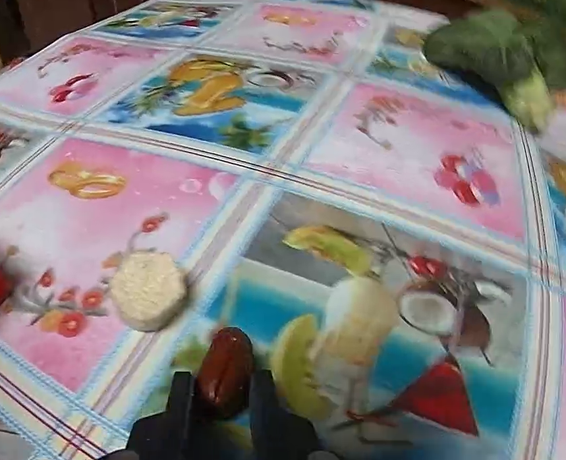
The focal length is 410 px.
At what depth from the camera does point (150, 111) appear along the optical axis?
0.831ft

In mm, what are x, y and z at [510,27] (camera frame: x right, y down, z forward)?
(199, -176, 274)

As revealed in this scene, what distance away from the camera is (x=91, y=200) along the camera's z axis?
7.45 inches

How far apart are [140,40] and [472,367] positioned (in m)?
0.389

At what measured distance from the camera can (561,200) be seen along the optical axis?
21.4 centimetres

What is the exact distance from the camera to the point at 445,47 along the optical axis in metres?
0.307

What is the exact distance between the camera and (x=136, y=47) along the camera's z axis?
34.6 cm

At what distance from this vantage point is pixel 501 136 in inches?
10.18

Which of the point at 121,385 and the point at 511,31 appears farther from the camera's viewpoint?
the point at 511,31

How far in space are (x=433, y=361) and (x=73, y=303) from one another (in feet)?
0.463

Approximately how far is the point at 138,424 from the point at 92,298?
78 millimetres

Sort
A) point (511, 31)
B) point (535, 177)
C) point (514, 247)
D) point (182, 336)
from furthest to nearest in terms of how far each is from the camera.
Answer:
1. point (511, 31)
2. point (535, 177)
3. point (514, 247)
4. point (182, 336)

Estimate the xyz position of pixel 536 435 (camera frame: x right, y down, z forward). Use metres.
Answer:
(0.097, 0.069, 0.114)

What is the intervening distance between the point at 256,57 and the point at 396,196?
0.193 meters

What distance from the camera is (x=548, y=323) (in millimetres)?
149

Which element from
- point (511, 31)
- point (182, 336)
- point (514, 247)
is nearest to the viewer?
point (182, 336)

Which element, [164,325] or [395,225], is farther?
[395,225]

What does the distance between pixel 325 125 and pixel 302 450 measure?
0.199 m

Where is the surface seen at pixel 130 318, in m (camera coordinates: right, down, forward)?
(-0.053, 0.031, 0.133)

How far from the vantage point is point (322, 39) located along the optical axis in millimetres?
364

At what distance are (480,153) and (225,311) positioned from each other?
193mm

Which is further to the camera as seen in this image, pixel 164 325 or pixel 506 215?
pixel 506 215

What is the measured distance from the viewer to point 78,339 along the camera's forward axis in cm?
13.4
